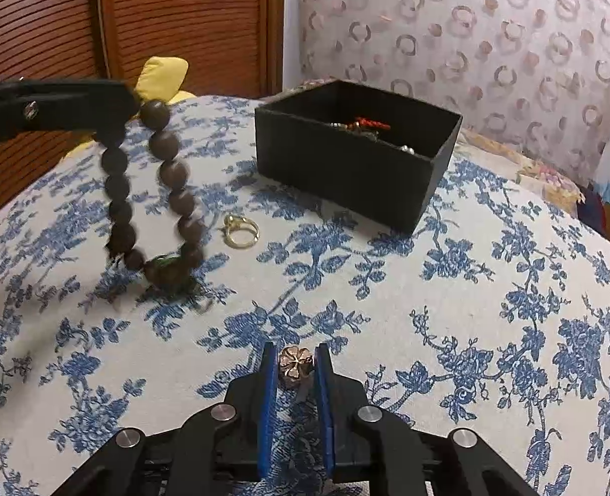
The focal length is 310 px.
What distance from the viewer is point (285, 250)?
18.2cm

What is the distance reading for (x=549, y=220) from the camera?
0.753 feet

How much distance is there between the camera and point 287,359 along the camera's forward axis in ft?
0.405

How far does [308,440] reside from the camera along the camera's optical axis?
106 mm

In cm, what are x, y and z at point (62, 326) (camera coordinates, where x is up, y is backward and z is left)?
(-4.2, -13.4, 14.1)

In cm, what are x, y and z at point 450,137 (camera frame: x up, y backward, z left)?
(7.7, -18.6, -9.9)

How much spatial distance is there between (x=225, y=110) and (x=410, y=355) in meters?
0.353

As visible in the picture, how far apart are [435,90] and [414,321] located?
6.658 feet

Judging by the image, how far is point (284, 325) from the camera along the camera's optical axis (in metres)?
0.146

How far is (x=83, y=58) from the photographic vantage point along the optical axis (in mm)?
562

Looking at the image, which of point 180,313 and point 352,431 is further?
point 180,313

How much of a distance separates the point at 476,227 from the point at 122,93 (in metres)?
0.232

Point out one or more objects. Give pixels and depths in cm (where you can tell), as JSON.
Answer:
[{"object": "gold ring", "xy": [241, 232]}, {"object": "bracelet", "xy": [175, 188]}, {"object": "small rose-gold flower ring", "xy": [294, 364]}, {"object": "blue floral cloth", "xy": [498, 315], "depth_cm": 15.2}]

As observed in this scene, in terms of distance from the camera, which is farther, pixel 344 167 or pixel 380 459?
pixel 344 167

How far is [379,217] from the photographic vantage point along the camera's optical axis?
0.658 ft

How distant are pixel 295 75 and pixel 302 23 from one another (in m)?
0.433

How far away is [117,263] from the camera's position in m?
0.170

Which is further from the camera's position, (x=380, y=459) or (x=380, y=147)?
(x=380, y=147)
